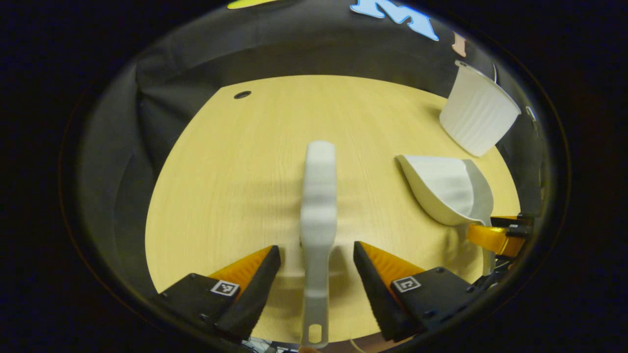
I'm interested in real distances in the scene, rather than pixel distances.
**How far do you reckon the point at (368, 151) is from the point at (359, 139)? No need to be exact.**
3 centimeters.

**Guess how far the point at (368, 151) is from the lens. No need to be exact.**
23 centimeters.

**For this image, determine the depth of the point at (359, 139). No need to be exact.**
24 centimeters.

